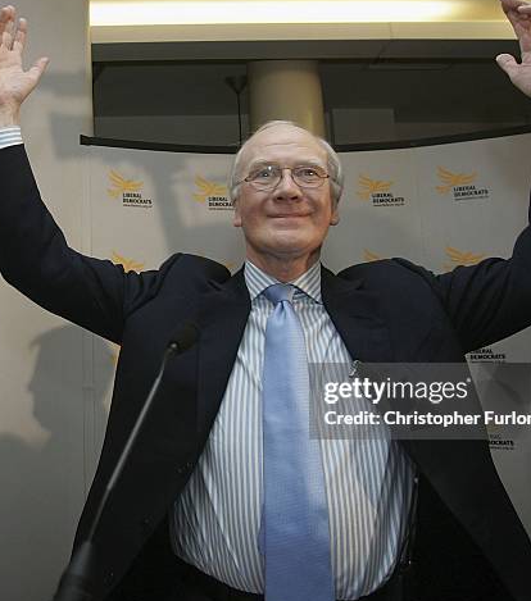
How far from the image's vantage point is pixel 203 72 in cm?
393

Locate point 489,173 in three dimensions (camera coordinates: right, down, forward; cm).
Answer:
(83, -47, 256)

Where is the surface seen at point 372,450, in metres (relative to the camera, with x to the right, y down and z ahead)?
(0.18, 0.25, 1.15)

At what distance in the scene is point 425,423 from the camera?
45.0 inches

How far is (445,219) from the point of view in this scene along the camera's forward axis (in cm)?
258

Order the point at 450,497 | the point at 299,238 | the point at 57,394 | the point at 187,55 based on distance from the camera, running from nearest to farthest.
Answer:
the point at 450,497, the point at 299,238, the point at 57,394, the point at 187,55

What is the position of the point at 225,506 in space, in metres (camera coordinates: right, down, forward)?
(-0.06, 0.33, 1.12)

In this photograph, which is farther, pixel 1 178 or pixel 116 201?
pixel 116 201

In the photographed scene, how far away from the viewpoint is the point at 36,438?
90.2 inches

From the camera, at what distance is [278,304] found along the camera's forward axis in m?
1.26

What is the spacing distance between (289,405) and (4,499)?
1435 mm

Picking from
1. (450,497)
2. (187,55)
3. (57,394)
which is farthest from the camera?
(187,55)

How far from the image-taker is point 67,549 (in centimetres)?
231

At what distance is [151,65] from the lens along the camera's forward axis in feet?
12.0

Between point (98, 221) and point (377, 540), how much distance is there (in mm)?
1669

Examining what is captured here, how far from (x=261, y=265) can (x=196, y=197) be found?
4.14 ft

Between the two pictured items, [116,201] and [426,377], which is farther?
[116,201]

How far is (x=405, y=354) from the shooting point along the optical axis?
1.19 m

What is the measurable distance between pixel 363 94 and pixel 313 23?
2.97 ft

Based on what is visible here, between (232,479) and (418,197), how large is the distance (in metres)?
1.74

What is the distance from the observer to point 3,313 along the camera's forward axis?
7.49 feet

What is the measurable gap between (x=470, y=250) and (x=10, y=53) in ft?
5.89
